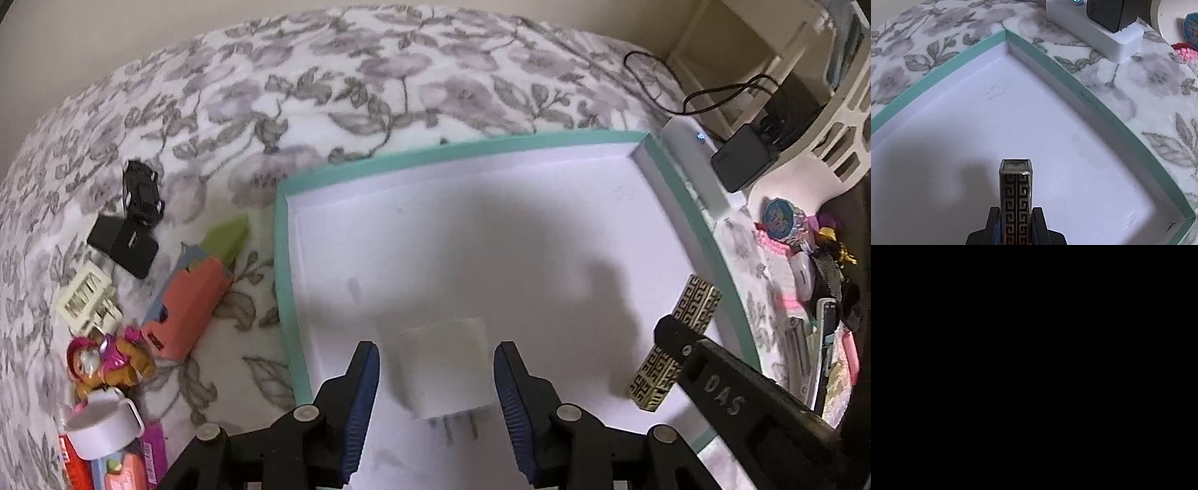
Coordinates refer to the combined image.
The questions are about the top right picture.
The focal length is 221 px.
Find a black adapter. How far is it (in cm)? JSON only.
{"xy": [1111, 0], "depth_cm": 14.3}
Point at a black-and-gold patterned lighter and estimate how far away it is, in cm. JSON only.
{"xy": [1015, 211], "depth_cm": 10.6}
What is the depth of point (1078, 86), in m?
0.158
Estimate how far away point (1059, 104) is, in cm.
18.2
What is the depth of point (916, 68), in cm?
23.5
